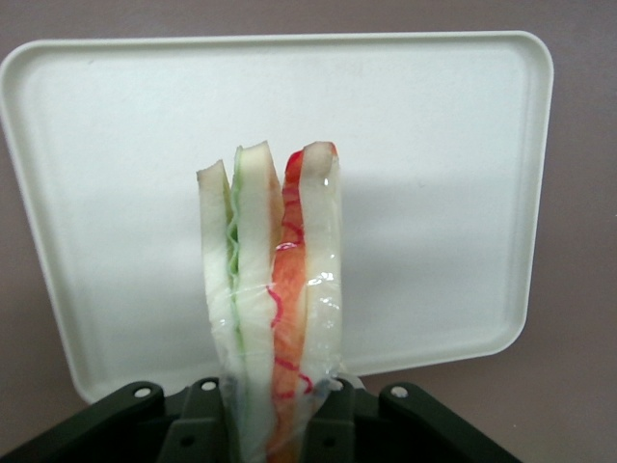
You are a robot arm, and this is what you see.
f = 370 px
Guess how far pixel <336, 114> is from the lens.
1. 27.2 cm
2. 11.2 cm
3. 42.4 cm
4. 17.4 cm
1
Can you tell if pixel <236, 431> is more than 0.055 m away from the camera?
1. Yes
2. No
1
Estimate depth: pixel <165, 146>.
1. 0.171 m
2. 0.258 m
2
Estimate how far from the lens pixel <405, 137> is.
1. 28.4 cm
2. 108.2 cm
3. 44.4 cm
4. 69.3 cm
1
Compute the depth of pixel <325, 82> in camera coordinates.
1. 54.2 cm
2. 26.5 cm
2
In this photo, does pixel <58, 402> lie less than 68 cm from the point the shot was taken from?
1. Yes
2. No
1
